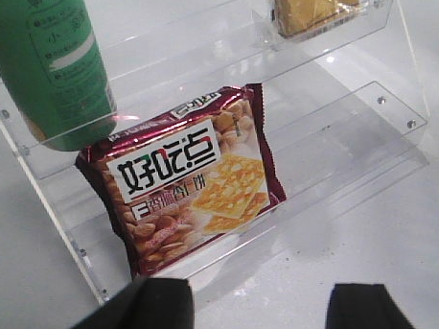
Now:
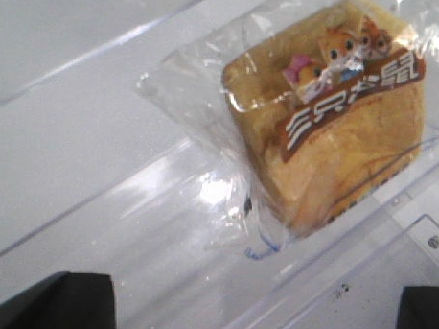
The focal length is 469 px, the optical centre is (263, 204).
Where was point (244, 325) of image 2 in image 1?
hidden
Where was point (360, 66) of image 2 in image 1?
out of view
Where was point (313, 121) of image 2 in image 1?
out of view
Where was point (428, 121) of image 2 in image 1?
out of view
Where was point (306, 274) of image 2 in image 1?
[304, 122]
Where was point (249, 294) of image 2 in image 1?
[269, 129]
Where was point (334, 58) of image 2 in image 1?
out of view
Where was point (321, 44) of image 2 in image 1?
out of view
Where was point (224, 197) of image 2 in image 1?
hidden
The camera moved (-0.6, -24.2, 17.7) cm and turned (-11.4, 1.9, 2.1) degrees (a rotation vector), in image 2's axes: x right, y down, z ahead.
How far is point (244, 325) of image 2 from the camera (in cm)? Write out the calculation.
Match in image 1: hidden, so can't triangulate
Estimated depth ≈ 30.2 cm
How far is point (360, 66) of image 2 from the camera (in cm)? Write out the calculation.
Match in image 1: out of view, so can't triangulate
Estimated depth ≈ 16.0 cm
